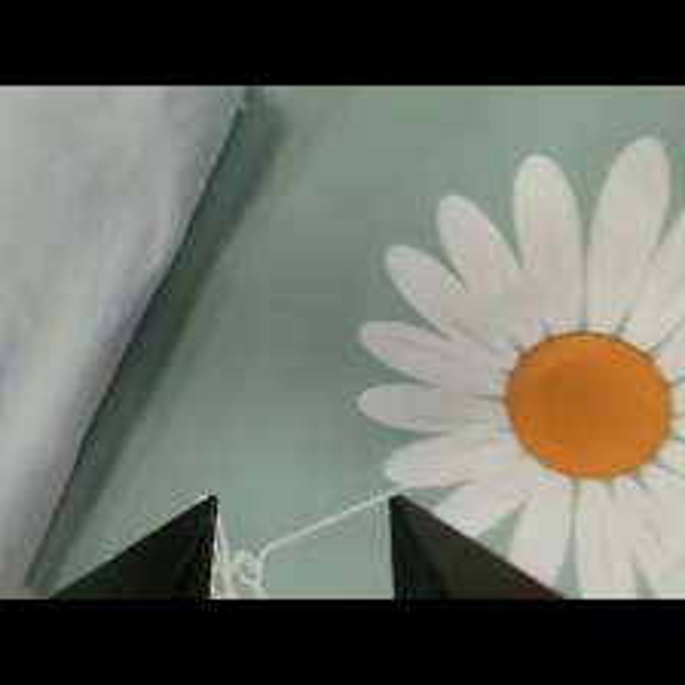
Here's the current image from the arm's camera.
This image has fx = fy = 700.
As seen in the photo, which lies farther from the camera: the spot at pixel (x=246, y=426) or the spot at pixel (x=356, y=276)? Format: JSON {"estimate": "spot at pixel (x=246, y=426)"}
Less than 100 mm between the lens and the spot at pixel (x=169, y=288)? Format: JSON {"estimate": false}
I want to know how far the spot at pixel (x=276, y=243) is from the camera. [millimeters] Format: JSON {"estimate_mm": 215}
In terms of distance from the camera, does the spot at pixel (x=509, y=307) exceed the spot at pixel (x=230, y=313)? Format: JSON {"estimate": false}
